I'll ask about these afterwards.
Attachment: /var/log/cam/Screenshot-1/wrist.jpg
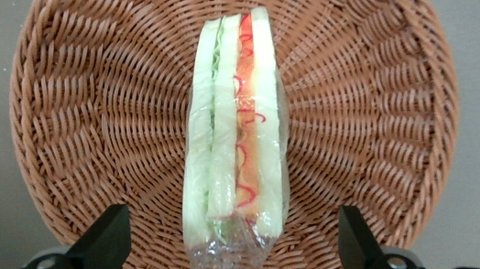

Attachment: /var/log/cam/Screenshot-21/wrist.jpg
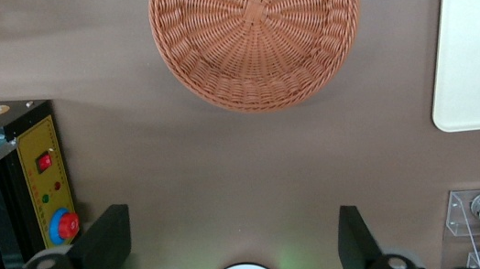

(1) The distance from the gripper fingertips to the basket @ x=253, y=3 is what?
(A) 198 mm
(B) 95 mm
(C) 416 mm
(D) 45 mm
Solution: C
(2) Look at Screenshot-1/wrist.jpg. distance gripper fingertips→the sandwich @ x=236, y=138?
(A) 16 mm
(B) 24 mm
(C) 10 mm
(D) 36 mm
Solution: D
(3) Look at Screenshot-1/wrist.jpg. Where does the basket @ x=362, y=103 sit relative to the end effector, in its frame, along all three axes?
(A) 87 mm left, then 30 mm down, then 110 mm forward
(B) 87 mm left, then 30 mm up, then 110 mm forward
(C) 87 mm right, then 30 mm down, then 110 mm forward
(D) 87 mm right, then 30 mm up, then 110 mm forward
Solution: D
